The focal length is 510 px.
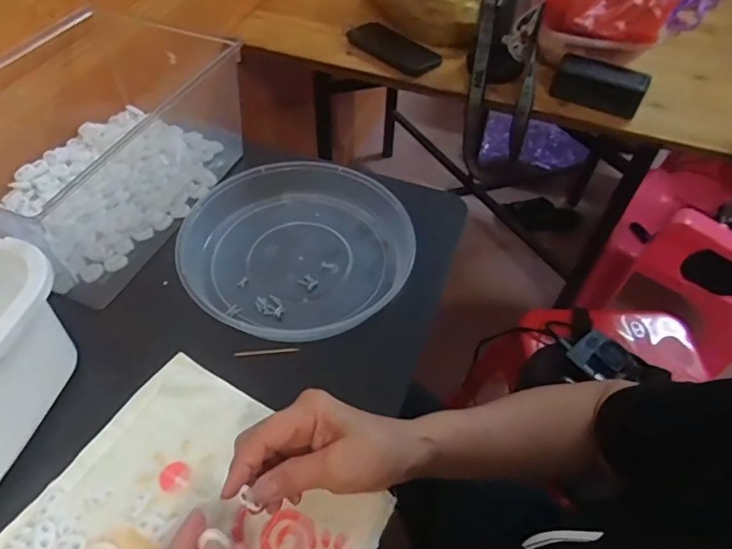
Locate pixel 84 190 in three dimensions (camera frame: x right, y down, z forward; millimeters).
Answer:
(-314, -94, 565)

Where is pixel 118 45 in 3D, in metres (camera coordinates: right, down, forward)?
(-0.318, -0.294, 0.650)

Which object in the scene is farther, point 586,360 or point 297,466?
point 586,360

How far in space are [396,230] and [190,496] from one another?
32.3 centimetres

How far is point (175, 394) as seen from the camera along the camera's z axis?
437 mm

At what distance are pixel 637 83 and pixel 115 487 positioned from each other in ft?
2.747

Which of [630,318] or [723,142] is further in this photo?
[630,318]

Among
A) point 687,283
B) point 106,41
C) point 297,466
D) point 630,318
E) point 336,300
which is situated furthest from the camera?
point 687,283

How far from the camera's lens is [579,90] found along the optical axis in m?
0.789

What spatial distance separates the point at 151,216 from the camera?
563 millimetres

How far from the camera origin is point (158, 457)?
407mm

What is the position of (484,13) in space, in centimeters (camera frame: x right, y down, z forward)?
(17.4, -38.5, 74.4)

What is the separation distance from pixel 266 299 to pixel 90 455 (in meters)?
0.199

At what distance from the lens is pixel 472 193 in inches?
60.64

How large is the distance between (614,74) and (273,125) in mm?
848

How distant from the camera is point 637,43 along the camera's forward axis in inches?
30.63

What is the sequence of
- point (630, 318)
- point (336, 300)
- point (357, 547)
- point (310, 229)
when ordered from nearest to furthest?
point (357, 547)
point (336, 300)
point (310, 229)
point (630, 318)

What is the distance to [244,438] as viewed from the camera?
0.345 meters

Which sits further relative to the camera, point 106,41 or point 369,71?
point 369,71

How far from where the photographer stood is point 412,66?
2.775 ft

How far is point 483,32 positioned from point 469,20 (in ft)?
0.355

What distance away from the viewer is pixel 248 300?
509mm

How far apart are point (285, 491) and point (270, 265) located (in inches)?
10.42
